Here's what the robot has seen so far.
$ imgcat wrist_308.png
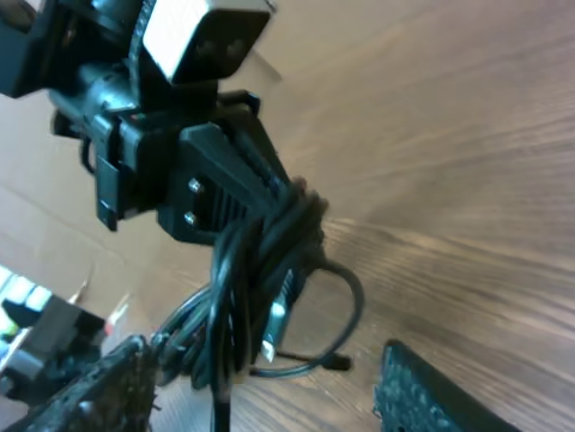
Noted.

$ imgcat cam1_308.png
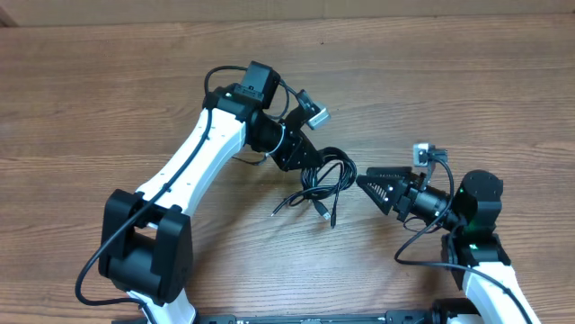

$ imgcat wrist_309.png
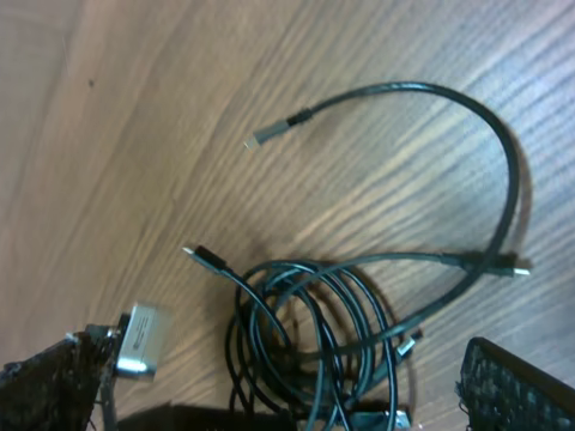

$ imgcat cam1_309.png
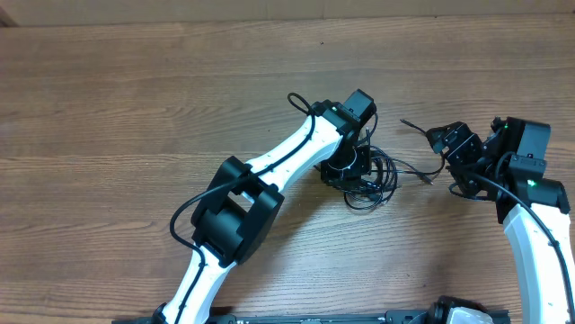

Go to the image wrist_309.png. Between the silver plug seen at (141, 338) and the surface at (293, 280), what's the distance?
0.105 m
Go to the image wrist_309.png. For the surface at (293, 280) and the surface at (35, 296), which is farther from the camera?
the surface at (35, 296)
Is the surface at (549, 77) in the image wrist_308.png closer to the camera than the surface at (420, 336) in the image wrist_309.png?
no
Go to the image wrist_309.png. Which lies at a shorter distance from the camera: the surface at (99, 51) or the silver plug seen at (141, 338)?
the silver plug seen at (141, 338)
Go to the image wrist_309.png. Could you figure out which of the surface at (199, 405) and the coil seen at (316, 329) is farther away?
the surface at (199, 405)
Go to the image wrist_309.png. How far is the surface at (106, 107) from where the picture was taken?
0.420 m
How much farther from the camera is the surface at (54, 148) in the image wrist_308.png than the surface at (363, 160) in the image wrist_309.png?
0.611 m
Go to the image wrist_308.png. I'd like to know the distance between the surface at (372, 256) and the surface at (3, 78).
0.314 m
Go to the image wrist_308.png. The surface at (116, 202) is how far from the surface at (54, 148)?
0.809 m
